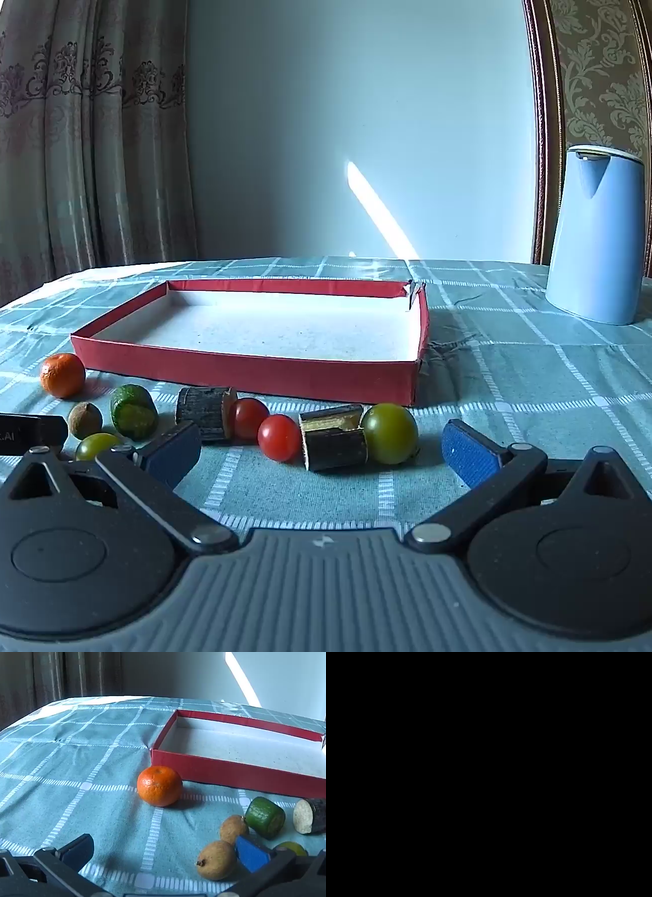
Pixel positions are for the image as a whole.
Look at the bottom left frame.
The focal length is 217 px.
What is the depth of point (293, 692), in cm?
90.8
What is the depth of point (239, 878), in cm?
14.6
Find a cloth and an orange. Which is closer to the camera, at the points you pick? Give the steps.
Cloth: pixel (56, 779), depth ≈ 24.5 cm
Orange: pixel (159, 786), depth ≈ 19.9 cm
Comparison: 19.9 < 24.5
Closer: orange
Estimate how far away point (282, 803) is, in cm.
22.2
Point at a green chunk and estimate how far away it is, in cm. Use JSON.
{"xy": [265, 817], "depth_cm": 17.2}
